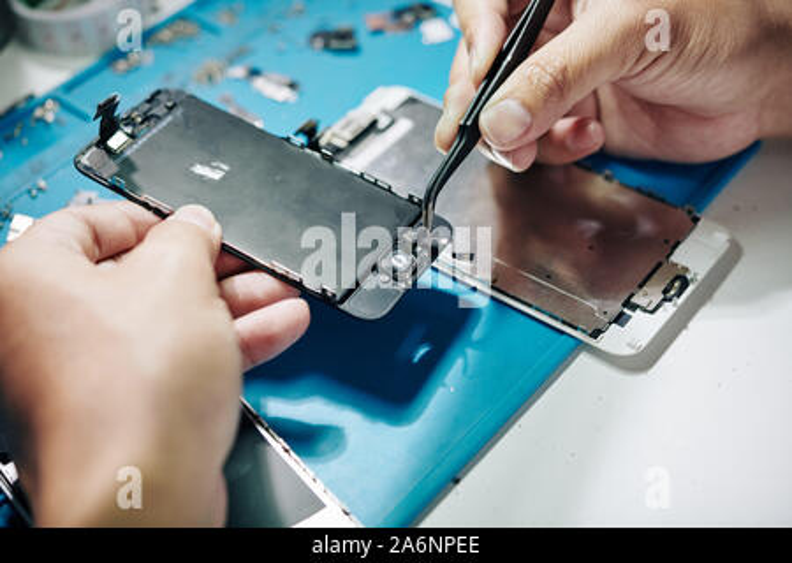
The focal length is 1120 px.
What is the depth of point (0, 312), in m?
0.265
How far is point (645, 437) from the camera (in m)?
0.292
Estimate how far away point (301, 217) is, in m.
0.307
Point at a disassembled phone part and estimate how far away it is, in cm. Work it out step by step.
Location: (542, 227)
Edge pixels: (335, 125), (687, 298)
Span in pixels = sqrt((687 - 335)^2 + (298 - 125)^2) = 392 px
True span ≈ 11.5 cm
Distance from the camera = focal length * true span / span in pixels = 1120 * 11.5 / 392 = 32.9 cm
